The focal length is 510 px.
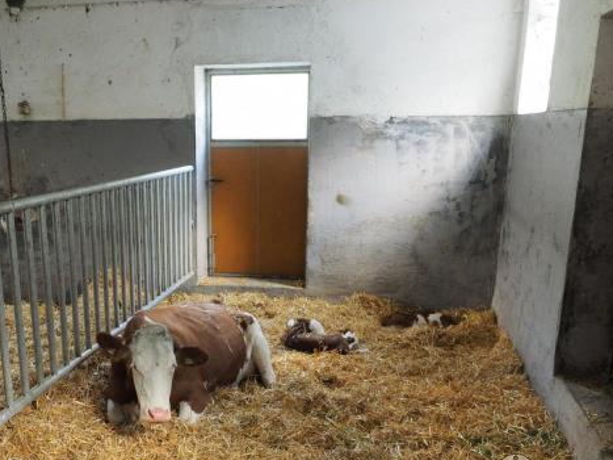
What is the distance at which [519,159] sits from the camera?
4106 mm

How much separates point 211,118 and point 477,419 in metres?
3.75

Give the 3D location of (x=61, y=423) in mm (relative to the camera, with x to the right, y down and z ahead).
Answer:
(-1279, 1009, 2637)

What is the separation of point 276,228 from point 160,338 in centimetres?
279

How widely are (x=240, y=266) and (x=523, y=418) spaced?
3275 millimetres

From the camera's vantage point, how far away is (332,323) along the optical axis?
178 inches

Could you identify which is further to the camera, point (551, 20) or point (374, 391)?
point (551, 20)

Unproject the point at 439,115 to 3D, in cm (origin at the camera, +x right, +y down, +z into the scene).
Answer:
(117, -102, 459)

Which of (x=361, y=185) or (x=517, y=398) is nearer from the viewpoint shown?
(x=517, y=398)

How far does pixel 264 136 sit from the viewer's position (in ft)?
17.0

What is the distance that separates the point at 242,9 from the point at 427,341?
3.35 meters

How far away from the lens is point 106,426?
2677mm

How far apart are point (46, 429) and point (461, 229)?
363 centimetres

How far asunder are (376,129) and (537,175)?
1615 millimetres

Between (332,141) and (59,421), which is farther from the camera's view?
(332,141)

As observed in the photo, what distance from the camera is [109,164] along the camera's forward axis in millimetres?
5226

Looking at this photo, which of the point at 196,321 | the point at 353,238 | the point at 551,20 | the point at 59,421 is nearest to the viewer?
the point at 59,421

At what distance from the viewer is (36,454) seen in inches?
94.2

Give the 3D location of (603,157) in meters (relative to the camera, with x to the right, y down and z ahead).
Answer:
(1.48, -0.36, 2.59)

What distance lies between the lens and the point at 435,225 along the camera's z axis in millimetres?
4764

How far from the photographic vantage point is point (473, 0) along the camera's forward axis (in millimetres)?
4396

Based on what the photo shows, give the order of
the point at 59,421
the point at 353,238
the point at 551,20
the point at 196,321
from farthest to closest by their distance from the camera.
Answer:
the point at 353,238 → the point at 551,20 → the point at 196,321 → the point at 59,421

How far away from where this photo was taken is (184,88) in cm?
493
